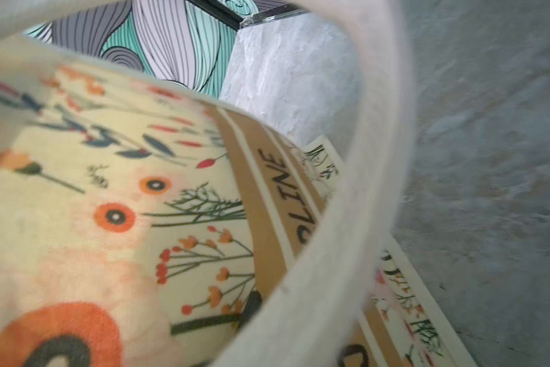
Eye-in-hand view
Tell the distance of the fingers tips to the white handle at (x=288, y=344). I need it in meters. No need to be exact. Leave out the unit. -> 0.03
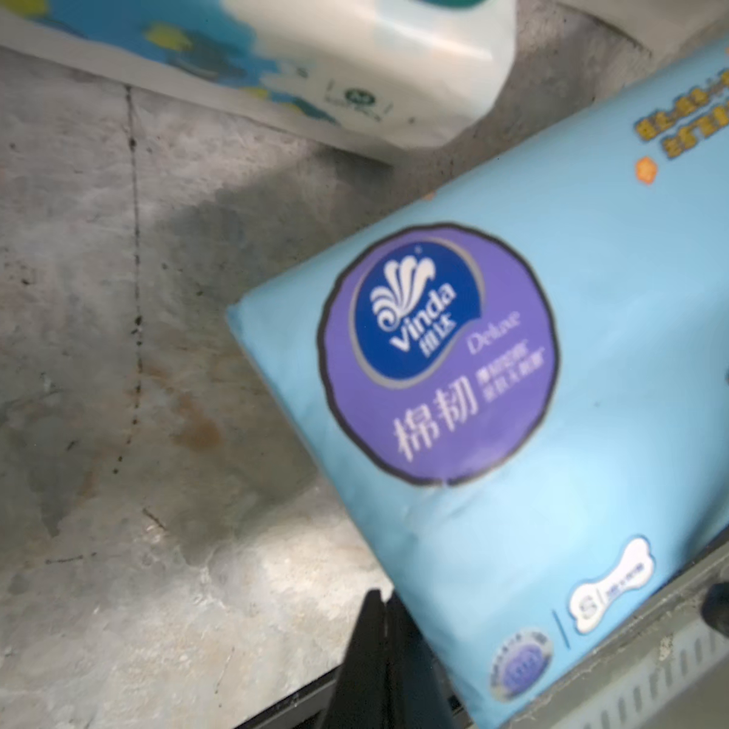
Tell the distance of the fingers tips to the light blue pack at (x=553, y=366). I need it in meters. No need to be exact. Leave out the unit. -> 0.06
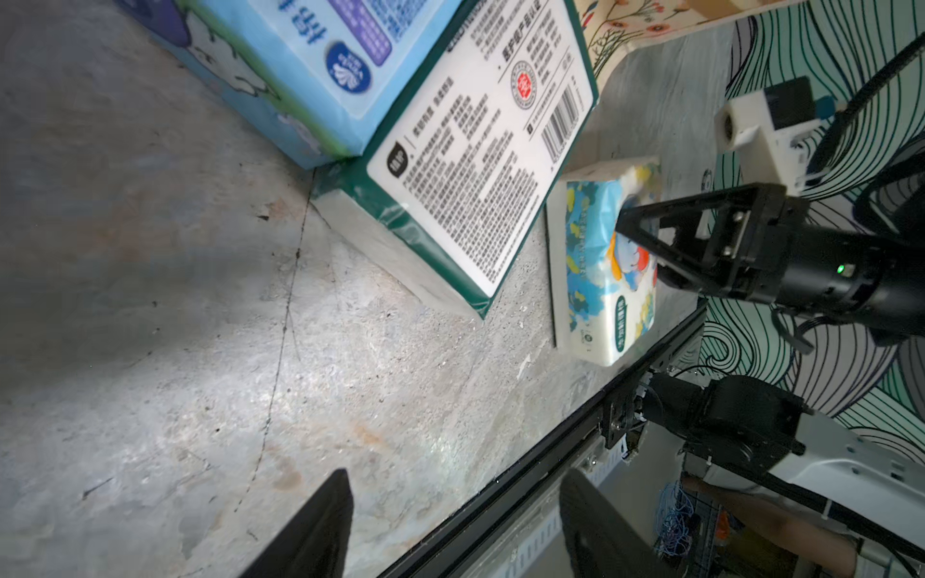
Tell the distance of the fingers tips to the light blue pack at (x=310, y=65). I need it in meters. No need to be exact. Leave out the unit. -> 0.12
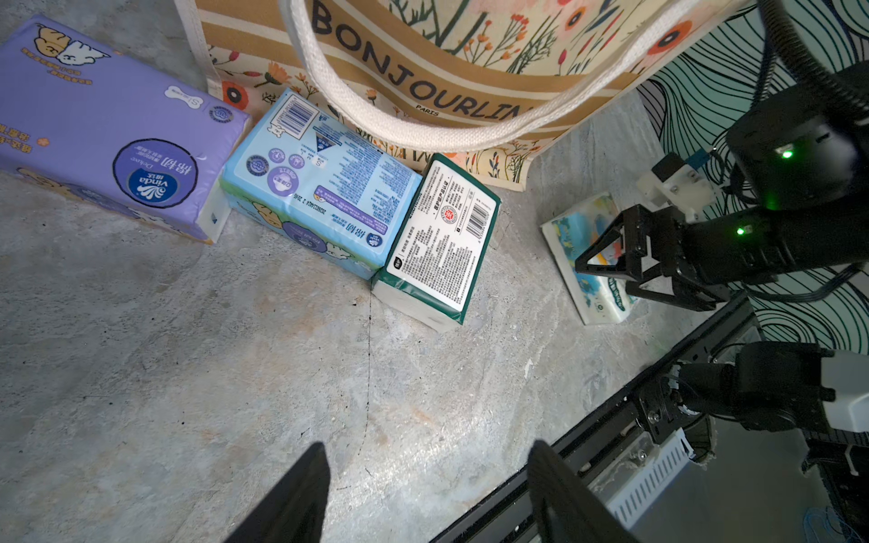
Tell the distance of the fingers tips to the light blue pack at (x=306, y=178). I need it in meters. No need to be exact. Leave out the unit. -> 0.22
